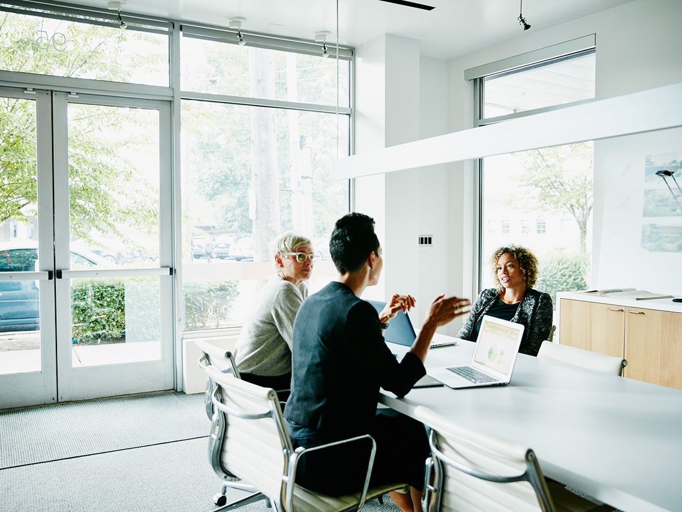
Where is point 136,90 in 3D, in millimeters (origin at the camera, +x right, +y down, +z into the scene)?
(-1672, -1354, 4528)

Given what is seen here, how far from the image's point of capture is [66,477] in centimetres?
308

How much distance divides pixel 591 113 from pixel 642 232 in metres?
2.86

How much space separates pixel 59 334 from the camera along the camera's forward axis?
4.38 m

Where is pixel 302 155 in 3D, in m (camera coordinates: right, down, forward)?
(-0.37, -0.96, 5.29)

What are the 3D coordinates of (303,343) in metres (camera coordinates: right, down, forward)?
(-0.14, 0.32, 2.03)

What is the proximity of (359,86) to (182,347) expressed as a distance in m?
2.97

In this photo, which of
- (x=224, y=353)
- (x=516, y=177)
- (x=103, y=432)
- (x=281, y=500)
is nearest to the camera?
(x=281, y=500)

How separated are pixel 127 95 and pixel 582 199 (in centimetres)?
395

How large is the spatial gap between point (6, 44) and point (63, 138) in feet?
2.50

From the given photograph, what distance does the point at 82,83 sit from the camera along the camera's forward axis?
14.3 feet

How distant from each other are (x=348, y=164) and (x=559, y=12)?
2.75 metres

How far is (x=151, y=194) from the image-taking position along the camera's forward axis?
470cm

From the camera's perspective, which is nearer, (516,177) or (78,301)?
(78,301)

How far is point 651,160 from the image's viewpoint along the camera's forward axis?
4.15 m

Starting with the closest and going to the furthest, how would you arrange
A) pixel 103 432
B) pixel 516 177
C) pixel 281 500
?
1. pixel 281 500
2. pixel 103 432
3. pixel 516 177

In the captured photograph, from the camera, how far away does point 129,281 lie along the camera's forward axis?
4634 mm

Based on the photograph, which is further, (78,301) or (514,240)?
(514,240)

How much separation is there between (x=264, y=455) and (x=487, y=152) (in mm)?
1396

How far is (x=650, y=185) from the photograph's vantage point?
4.15m

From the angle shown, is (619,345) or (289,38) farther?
(289,38)

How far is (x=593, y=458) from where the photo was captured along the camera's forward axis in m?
1.54

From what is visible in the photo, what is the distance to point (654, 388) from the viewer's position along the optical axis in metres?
2.27
